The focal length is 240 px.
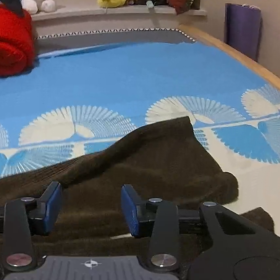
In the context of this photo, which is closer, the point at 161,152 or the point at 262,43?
the point at 161,152

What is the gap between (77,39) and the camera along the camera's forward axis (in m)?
1.136

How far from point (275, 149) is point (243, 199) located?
18.9 cm

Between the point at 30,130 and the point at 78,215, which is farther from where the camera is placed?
the point at 30,130

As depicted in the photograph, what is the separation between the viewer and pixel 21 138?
51.8 centimetres

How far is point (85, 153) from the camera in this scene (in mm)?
494

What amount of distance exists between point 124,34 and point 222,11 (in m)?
0.673

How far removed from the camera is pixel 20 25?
0.809 metres

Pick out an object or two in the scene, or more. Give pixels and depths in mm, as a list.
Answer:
- purple bag [243, 27]: 1142 mm
- bed [127, 76]: 799 mm
- pants [144, 167]: 454 mm

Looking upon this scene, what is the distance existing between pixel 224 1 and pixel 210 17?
14.6cm

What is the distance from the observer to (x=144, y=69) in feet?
2.777

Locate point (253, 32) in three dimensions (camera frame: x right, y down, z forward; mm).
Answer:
(648, -569, 1160)

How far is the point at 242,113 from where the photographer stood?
2.090 ft

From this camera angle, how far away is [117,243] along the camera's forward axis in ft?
1.086

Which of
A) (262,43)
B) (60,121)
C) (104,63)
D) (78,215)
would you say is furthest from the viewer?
(262,43)

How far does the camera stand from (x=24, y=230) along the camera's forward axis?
68 millimetres

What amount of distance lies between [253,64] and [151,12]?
0.698 meters

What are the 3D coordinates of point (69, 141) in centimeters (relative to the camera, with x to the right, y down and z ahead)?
(-15.4, 0.3, 52.2)
